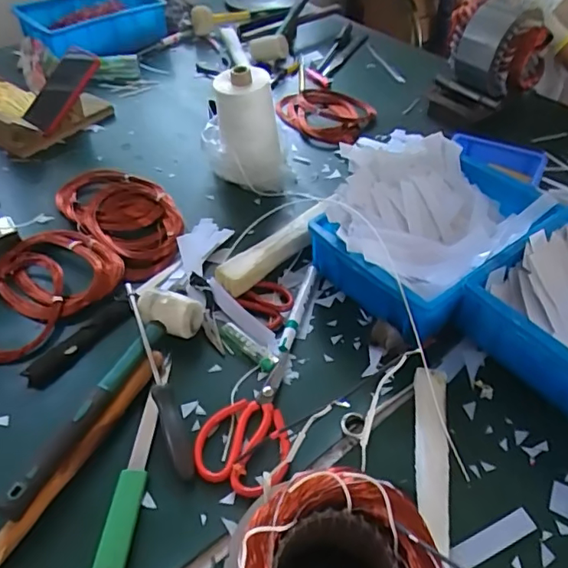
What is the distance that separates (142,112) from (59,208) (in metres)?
0.298

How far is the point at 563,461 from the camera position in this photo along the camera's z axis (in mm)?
525

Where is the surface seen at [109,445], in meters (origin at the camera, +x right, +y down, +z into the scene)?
(-0.172, 0.159, 0.525)

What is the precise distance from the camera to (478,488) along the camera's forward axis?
50.6cm

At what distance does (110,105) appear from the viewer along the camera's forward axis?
0.983 meters

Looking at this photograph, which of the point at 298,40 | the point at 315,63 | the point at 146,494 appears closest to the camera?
the point at 146,494

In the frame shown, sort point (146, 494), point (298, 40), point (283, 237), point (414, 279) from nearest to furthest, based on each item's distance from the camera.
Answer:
point (146, 494) → point (414, 279) → point (283, 237) → point (298, 40)

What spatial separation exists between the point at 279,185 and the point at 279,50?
0.476 m

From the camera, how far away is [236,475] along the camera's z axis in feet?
1.688

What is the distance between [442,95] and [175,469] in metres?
0.853

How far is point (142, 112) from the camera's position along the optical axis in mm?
989

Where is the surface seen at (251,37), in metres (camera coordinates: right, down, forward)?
(-0.076, -0.580, 1.251)

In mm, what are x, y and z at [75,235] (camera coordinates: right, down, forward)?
(-285, -66, 728)

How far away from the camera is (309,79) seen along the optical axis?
112.7cm

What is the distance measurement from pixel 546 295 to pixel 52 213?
2.206ft

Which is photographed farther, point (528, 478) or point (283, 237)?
point (283, 237)

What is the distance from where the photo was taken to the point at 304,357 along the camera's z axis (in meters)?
0.625

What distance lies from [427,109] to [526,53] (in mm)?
190

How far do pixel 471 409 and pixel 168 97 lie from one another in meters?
0.799

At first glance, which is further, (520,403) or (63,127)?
(63,127)

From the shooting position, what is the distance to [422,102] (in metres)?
1.030

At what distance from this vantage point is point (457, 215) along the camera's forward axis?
703mm
